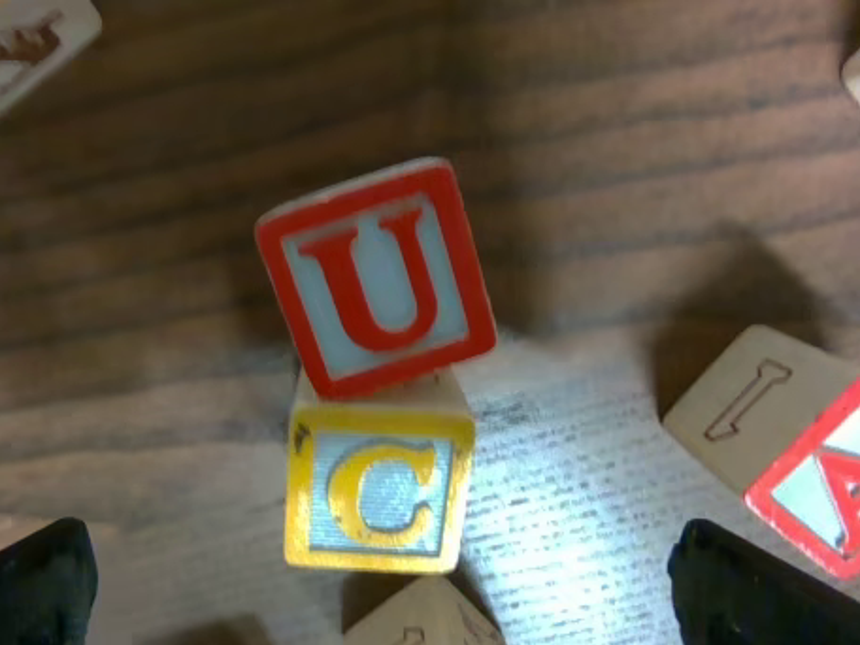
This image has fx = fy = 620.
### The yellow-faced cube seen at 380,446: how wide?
2.9 centimetres.

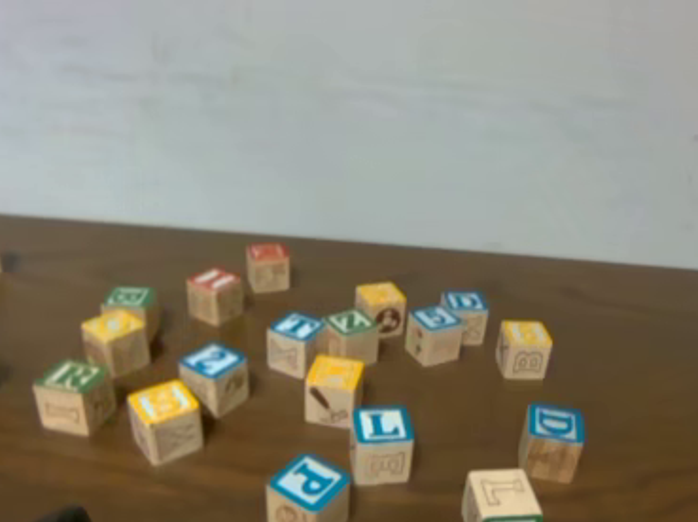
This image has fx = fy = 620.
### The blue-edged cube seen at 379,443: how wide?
3.3 centimetres.

